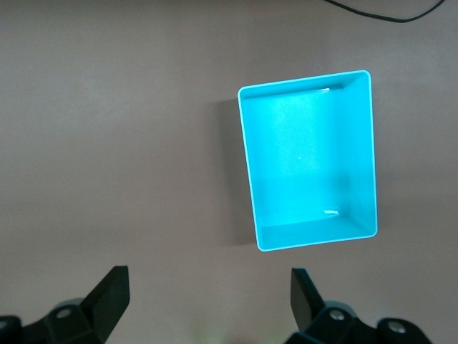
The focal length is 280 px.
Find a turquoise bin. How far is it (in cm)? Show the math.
Pixel: (308, 127)
Endpoints: (248, 169), (373, 152)
Apparent size = sqrt((373 - 248)**2 + (169 - 152)**2) = 126 px
Real size ~ 25.5 cm
Depth = focal length * real size / apparent size = 280 * 25.5 / 126 = 56.7 cm
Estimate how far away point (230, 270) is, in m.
0.672
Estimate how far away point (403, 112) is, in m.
0.603
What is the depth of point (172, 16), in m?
0.571
